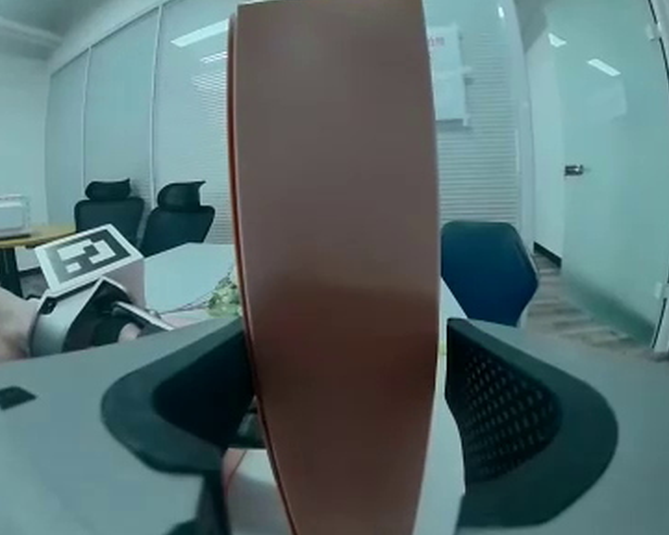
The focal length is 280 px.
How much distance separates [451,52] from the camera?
3.099 ft

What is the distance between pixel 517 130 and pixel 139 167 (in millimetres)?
2362

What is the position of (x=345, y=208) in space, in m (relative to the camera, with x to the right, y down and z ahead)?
(0.003, -0.015, 0.072)

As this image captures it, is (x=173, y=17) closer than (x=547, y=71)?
Yes

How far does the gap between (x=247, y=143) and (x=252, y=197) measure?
1.5 cm

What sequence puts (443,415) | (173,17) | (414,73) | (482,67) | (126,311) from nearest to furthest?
(414,73) → (126,311) → (443,415) → (482,67) → (173,17)

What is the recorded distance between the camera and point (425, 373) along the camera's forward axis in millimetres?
87

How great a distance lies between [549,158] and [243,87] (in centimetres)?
276.3

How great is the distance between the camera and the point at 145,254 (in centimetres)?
140.2

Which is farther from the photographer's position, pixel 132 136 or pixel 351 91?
pixel 132 136

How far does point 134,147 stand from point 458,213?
7.223 feet

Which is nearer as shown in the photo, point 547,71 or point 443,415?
point 443,415

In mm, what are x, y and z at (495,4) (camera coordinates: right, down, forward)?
(771, -1159, 799)

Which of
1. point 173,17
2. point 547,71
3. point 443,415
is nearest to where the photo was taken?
point 443,415

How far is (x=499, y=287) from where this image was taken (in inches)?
37.15

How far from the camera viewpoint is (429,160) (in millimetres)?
67

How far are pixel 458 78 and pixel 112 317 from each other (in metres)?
1.376

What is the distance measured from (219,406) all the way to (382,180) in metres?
0.077

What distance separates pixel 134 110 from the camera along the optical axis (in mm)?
1600

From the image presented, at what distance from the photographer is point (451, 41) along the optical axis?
92.5 centimetres

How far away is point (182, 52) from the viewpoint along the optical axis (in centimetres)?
134.2

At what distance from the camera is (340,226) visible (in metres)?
0.073

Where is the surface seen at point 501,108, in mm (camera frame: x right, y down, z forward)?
(755, -666, 984)
